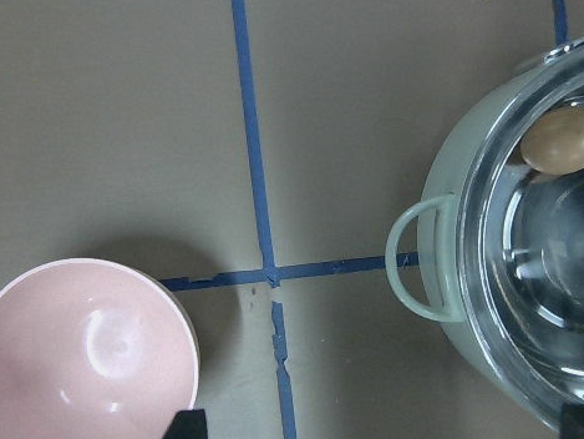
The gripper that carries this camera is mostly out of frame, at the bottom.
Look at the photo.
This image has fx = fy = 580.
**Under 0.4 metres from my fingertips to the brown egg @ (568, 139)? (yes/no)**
yes

